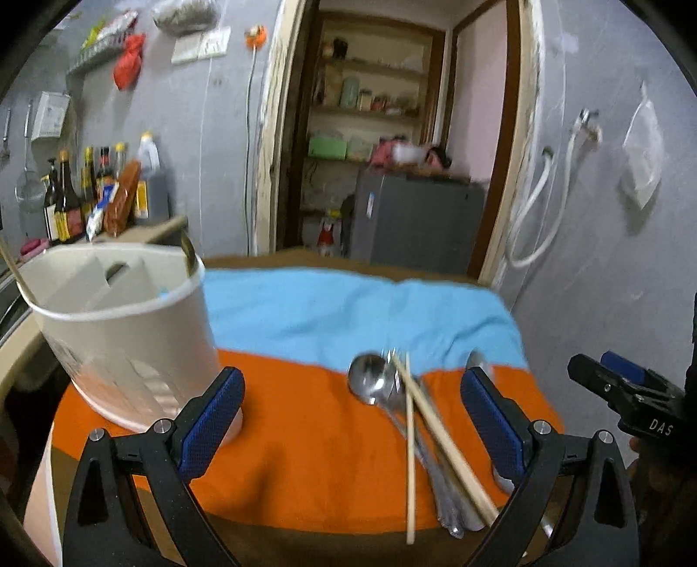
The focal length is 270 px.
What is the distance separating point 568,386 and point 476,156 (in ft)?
3.723

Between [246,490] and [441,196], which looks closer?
[246,490]

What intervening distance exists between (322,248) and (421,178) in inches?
31.83

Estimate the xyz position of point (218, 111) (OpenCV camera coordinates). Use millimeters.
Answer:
(-335, -464, 500)

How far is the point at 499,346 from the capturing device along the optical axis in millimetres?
300

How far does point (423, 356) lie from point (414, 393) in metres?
0.063

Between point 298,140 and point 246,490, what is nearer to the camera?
point 246,490

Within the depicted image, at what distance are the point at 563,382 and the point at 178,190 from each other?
119.1 cm

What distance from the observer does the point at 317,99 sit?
58.24 inches

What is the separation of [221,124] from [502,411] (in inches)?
29.48

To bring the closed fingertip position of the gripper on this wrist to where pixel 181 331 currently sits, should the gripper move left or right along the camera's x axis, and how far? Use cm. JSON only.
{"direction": "left", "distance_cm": 7.9}

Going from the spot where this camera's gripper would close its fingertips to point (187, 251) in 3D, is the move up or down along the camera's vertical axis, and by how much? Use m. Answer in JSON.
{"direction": "up", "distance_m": 0.054}

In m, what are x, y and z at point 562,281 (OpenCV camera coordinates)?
(0.607, -0.038, 0.589)

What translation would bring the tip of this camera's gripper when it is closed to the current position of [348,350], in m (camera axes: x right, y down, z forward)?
(-0.001, 0.022, 0.139)

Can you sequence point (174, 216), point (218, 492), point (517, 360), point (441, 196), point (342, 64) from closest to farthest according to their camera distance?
point (218, 492)
point (517, 360)
point (174, 216)
point (441, 196)
point (342, 64)

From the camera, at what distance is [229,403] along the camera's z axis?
90 mm

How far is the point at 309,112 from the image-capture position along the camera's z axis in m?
1.565

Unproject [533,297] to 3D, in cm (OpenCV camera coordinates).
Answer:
(59.1, 1.1, 71.7)

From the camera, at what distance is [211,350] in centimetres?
13.8

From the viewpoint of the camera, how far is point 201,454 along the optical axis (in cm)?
6.4

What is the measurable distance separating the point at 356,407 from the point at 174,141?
2.500ft

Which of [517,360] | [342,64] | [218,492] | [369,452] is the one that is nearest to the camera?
[218,492]

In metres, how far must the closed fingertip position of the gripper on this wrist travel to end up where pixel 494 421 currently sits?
0.076

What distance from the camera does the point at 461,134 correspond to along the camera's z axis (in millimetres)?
1278

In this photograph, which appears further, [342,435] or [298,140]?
[298,140]

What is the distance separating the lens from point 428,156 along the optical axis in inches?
47.56

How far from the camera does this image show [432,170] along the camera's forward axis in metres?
1.080
